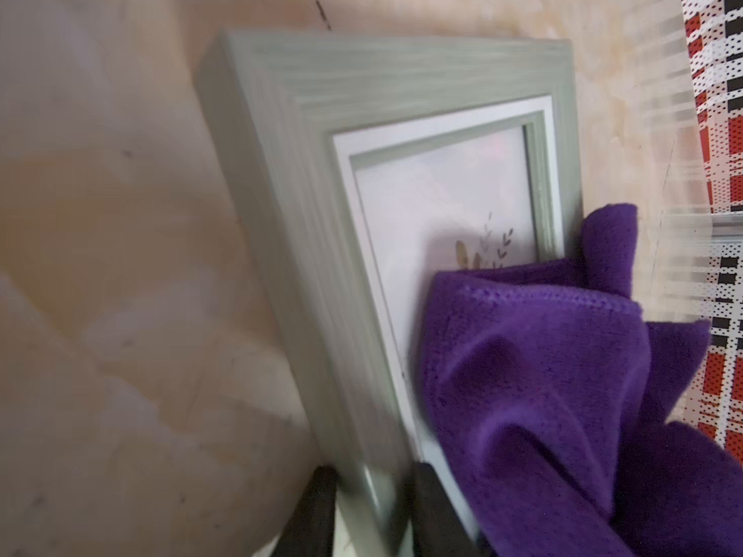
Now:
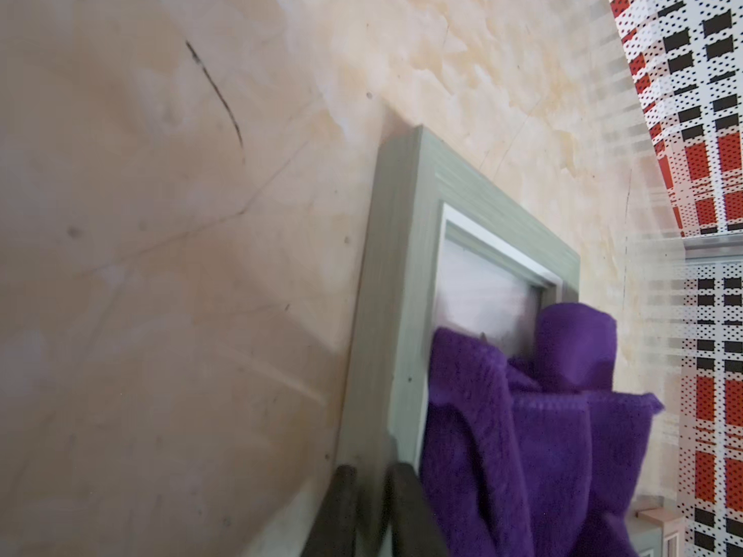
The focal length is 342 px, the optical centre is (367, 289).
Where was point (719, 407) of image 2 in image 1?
[727, 382]
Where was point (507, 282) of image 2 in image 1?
hidden
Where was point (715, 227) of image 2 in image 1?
out of view
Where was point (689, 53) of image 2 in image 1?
out of view
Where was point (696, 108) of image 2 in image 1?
out of view
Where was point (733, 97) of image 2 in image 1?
out of view
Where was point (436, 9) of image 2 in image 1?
out of view
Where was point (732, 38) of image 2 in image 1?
out of view
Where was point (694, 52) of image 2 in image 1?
out of view
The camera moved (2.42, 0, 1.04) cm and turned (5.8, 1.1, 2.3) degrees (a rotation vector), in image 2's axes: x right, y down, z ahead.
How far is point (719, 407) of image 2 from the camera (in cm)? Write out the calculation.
In image 1: (727, 382)
Lens distortion: small
Without the rotation = (727, 382) rotated by (-5.8, -1.1, -2.3) degrees = (728, 403)
Shift in x = 728 - 719 = 9 px, too small to triangulate
Depth by eye: about 57.5 cm
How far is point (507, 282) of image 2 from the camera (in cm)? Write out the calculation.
In image 1: hidden, so can't triangulate
Depth by eye: about 16.1 cm
